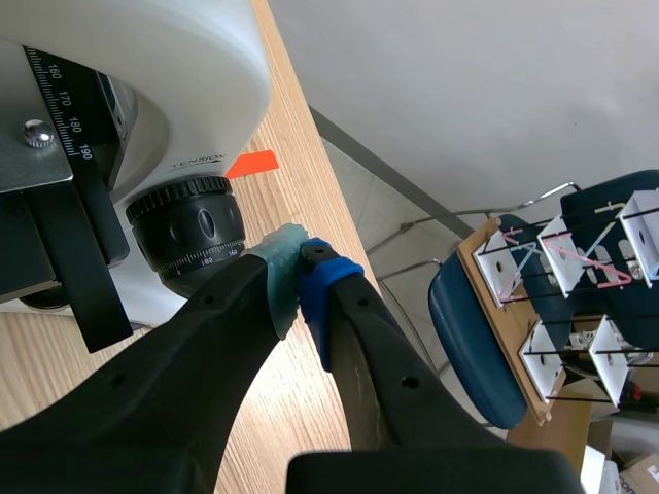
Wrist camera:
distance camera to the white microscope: 15.2 centimetres.
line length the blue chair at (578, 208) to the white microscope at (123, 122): 107.3 centimetres.
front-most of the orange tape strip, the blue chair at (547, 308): The orange tape strip.
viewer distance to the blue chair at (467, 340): 97.0 centimetres.
